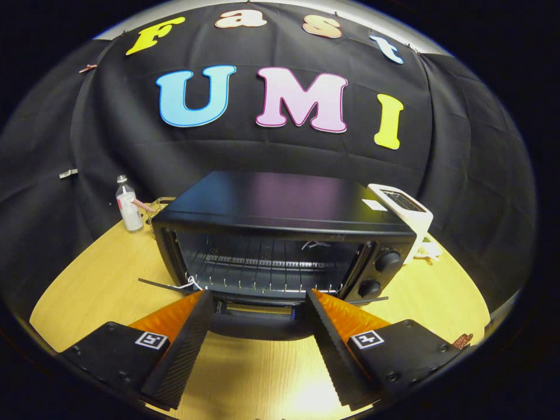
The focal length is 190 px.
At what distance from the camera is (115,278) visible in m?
0.272

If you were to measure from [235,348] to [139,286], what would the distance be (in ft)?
0.777

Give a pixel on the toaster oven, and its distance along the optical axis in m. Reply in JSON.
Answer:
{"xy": [282, 233], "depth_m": 0.185}

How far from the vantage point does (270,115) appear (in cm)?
62.6

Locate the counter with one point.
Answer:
(102, 291)

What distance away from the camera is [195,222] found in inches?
7.32

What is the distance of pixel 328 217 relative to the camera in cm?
21.6

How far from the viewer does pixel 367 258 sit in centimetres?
21.1

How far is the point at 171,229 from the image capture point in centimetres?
19.0

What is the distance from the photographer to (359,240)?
19.2 cm

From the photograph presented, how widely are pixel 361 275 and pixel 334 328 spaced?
157 mm

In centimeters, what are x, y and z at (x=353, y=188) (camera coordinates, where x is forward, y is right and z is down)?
(33.1, 13.4, -4.5)

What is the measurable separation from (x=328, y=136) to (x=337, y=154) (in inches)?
3.61

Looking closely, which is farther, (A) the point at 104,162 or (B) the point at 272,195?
(A) the point at 104,162

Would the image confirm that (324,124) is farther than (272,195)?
Yes

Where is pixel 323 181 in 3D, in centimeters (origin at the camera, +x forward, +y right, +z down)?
(35.9, 8.4, -6.4)

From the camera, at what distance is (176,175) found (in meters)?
0.666

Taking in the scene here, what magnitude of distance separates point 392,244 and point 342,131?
637 millimetres

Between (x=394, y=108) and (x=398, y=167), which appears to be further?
(x=398, y=167)
